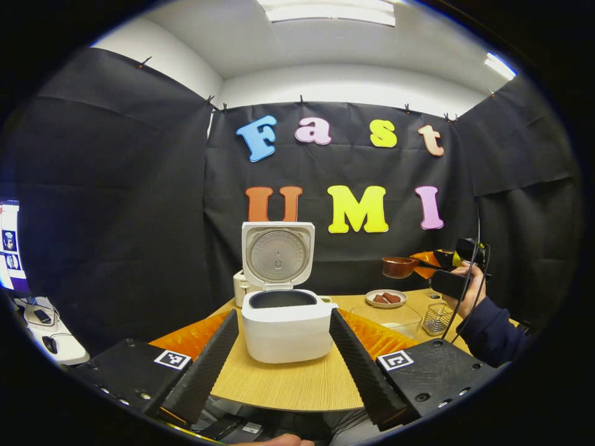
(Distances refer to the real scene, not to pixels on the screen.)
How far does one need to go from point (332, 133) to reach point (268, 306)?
3.600 feet

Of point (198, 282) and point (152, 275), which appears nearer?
point (152, 275)

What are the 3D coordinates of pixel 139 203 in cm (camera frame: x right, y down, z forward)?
(-66.9, -9.8, 63.9)

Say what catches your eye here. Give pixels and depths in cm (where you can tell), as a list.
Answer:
- wooden spoon [398,266]: 36.8 cm
- chopstick holder [437,317]: 42.5 cm
- orange mat [374,334]
- white rice cooker [287,325]: 33.9 cm

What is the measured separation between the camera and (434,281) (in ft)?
0.841

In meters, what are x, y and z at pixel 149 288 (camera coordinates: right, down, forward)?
(-0.658, 0.331, 0.647)

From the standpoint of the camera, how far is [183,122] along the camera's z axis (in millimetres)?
814

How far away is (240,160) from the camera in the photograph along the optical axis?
3.562ft

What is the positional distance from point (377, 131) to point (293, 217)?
0.823 meters

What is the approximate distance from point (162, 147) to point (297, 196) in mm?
782

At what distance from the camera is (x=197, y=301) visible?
0.915 metres

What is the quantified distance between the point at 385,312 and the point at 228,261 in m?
0.856

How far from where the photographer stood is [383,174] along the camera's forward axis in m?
1.053

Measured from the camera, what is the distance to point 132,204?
1.979 feet

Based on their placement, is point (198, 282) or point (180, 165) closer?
point (180, 165)

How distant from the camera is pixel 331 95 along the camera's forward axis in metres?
1.104

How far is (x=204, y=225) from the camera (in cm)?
103.9

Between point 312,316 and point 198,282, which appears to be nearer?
point 312,316
